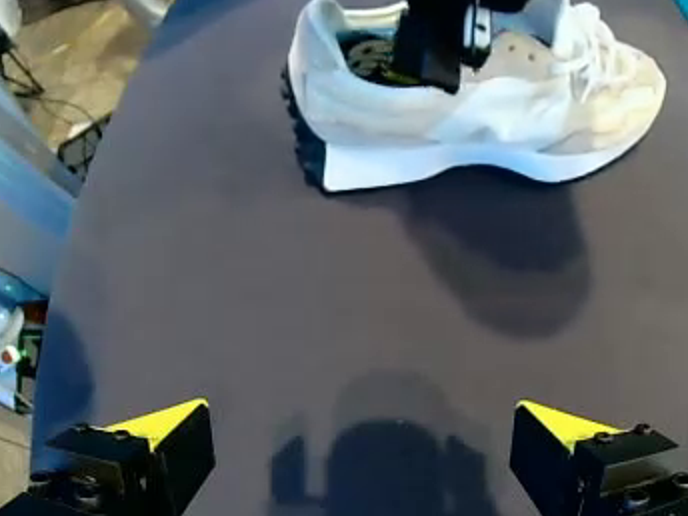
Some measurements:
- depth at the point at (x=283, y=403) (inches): 9.7
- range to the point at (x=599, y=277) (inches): 9.7
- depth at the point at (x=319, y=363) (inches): 10.0
